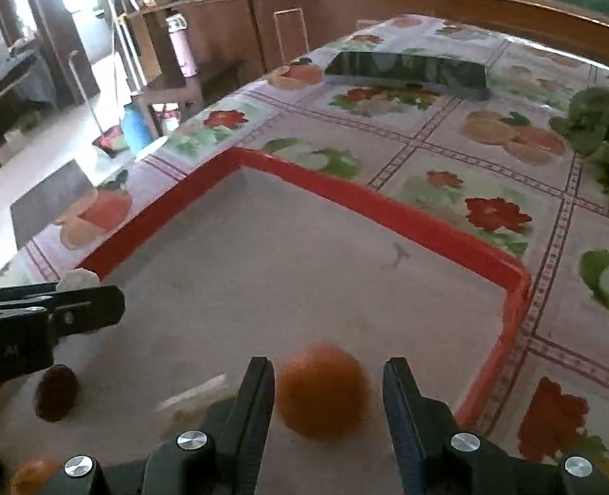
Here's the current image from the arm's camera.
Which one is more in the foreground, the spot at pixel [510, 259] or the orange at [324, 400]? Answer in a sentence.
The orange at [324, 400] is nearer.
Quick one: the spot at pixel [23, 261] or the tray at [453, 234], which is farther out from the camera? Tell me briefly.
The spot at pixel [23, 261], I'd say.
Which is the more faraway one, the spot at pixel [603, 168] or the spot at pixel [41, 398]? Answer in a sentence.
The spot at pixel [603, 168] is further.
